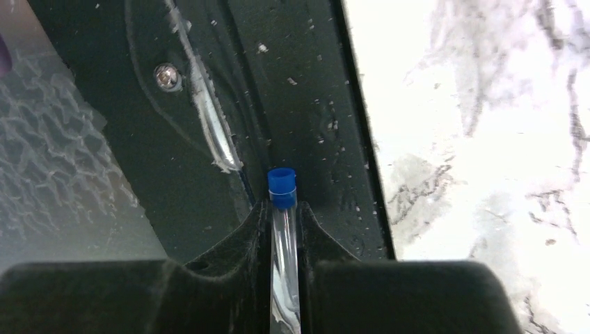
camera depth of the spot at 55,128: 152mm
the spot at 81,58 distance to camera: 134mm
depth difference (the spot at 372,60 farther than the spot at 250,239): 26mm
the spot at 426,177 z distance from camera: 136mm
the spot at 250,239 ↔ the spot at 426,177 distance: 86mm
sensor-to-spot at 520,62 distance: 112mm
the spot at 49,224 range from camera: 181mm
